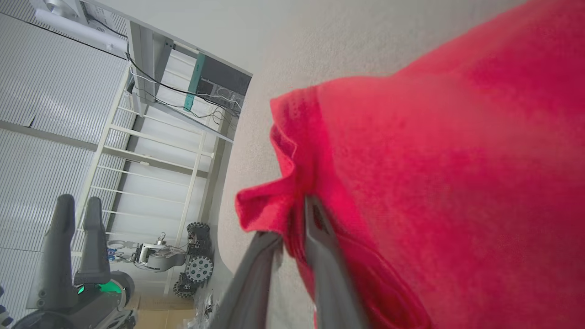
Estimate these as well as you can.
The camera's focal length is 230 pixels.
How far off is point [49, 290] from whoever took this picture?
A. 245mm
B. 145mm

B

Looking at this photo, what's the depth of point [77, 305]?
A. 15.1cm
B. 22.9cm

A

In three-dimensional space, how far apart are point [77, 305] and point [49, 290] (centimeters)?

2.1cm.

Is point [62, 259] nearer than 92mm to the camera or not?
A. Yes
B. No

B

